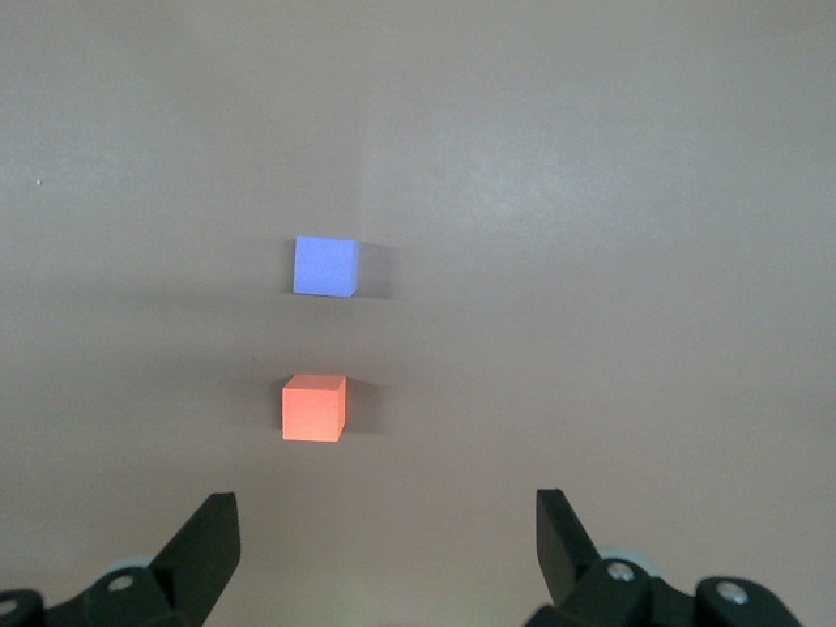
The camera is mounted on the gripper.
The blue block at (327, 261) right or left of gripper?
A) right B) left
B
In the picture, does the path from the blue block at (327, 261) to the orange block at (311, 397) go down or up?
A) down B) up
A
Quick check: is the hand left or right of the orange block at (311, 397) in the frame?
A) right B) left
A
